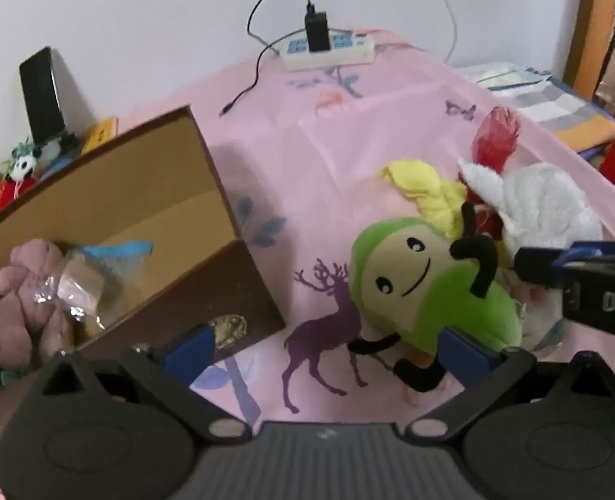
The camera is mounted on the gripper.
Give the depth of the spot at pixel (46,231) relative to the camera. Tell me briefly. Somewhere near 293 millimetres.
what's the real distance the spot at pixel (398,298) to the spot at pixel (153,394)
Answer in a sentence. My estimate is 147 millimetres.
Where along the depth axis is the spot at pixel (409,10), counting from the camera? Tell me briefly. Close to 610 millimetres.
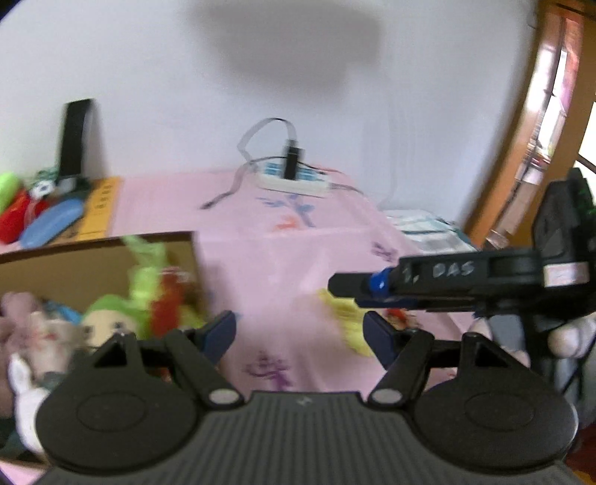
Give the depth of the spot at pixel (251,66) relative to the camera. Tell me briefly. Somewhere near 497 millimetres.
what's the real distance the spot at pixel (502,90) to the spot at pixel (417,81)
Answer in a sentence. My estimate is 595 millimetres.
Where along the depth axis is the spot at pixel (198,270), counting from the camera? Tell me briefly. Close to 235 millimetres.
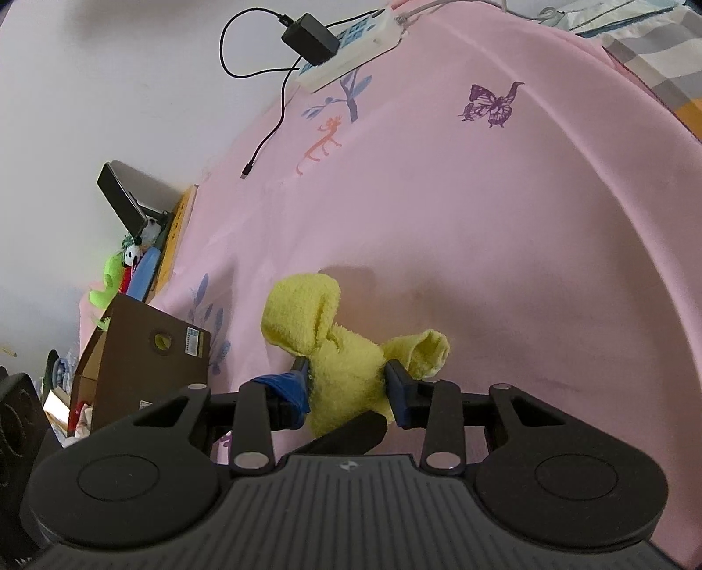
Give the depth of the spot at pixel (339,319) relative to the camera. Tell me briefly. Somewhere near 205 millimetres.
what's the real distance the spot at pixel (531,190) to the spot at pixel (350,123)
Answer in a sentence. My estimate is 206 millimetres.
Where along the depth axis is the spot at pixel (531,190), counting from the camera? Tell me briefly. Close to 150 millimetres.
